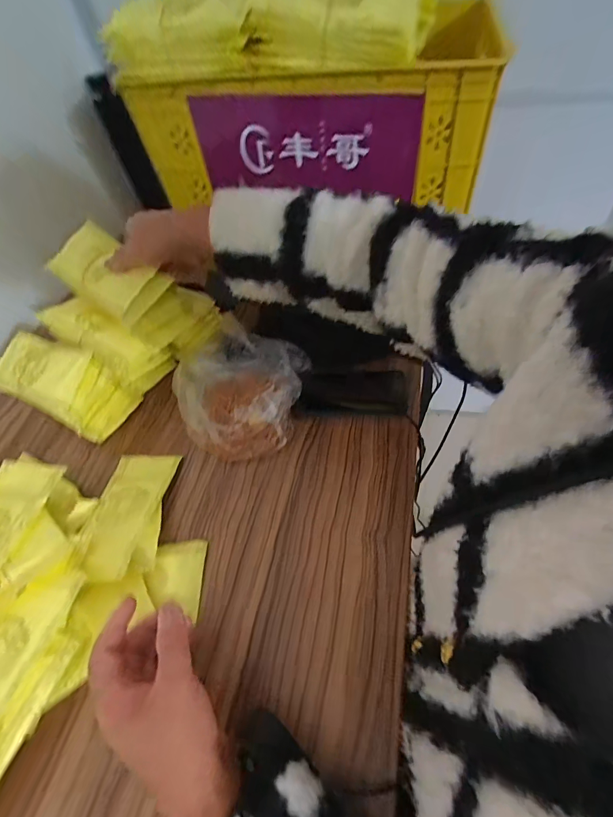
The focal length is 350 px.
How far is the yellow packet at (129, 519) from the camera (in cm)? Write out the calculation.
Endpoints: (142, 455), (106, 582)
Actual size ≈ 15.6 cm
Size in pixels = √((142 - 106)² + (582 - 455)²) = 132 px
Depth = focal length · actual size / size in pixels = 350 · 15.6 / 132 = 41.4 cm
